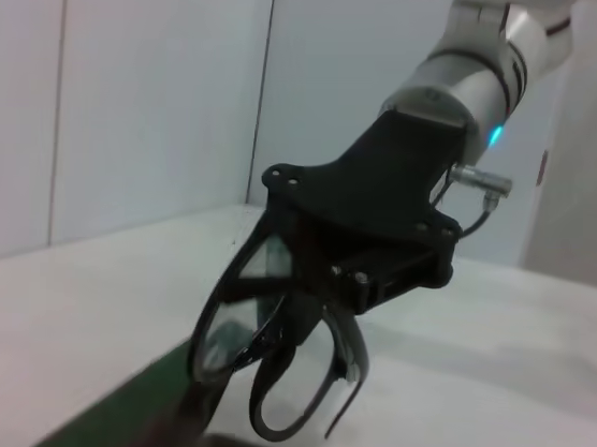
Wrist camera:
Query: Which is more close to camera, the spot at pixel (x=154, y=329) or the spot at pixel (x=31, y=366)? Reply in plain English.
Result: The spot at pixel (x=31, y=366) is in front.
Query: Which is more close to camera, the spot at pixel (x=398, y=8) or the spot at pixel (x=92, y=435)? Reply in plain English.
Result: The spot at pixel (x=92, y=435) is in front.
Query: Which is more close to camera, the spot at pixel (x=229, y=398) or the spot at pixel (x=181, y=266)? Reply in plain English.
Result: The spot at pixel (x=229, y=398) is in front.
Query: Distance of the spot at pixel (x=495, y=317) from the lens? Reply in plain English.
Result: It's roughly 629 mm from the lens.
